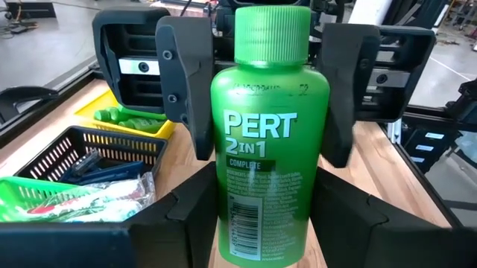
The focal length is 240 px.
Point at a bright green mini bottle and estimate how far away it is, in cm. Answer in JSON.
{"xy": [270, 149], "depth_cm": 7.8}
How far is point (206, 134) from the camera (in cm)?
8.5
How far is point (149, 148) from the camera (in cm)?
37.9
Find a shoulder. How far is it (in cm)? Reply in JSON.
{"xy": [229, 79], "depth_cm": 7.8}
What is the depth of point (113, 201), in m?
0.252
